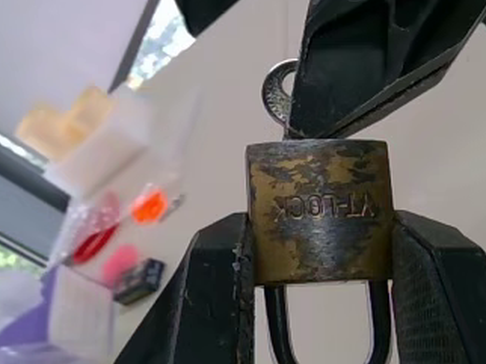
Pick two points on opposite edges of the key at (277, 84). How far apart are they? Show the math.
Physical size ≈ 1.1 cm
Endpoints: (272, 118), (281, 62)
Size in the image = √((281 - 272)² + (118 - 62)²) = 57 px
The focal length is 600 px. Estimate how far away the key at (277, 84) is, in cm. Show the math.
Depth = focal length × physical size / size in the image = 600 × 1.1 / 57 = 11.6 cm
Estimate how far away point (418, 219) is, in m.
0.099
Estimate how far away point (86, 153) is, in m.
0.684
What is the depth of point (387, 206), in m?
0.102
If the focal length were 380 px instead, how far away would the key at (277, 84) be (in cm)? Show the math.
Depth = focal length × physical size / size in the image = 380 × 1.1 / 57 = 7.3 cm
